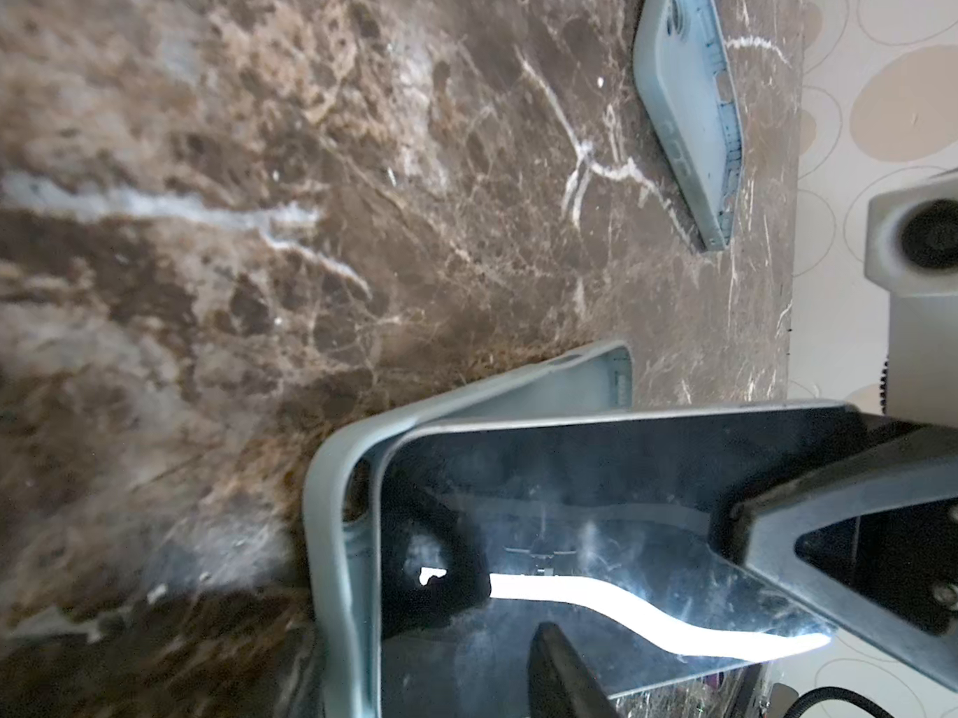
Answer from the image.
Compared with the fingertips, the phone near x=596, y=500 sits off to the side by 4.2 centimetres right.
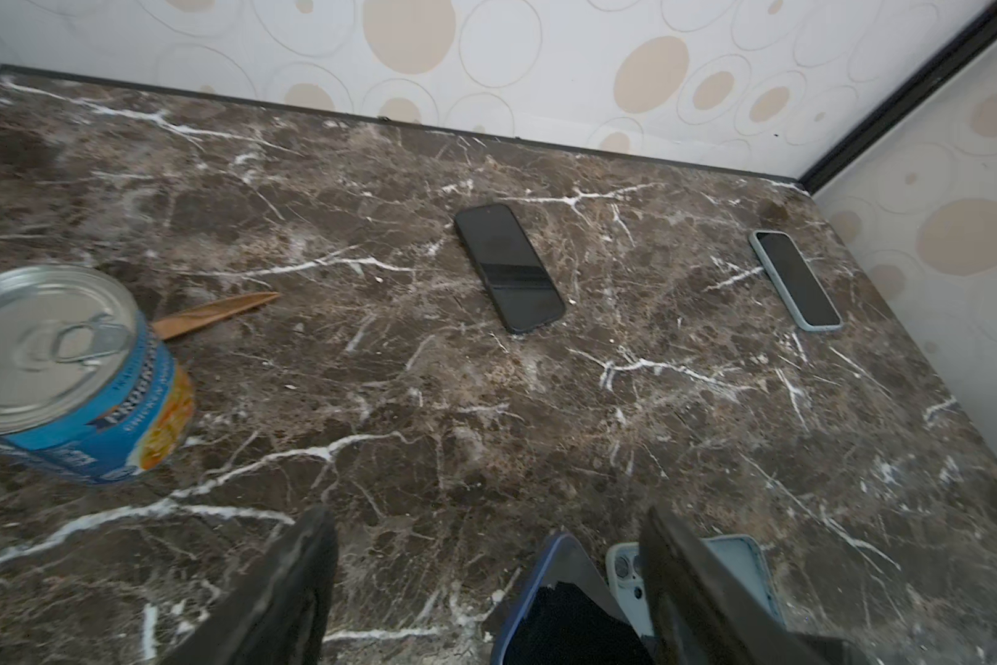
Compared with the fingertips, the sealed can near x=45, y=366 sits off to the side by 21.1 centimetres left.
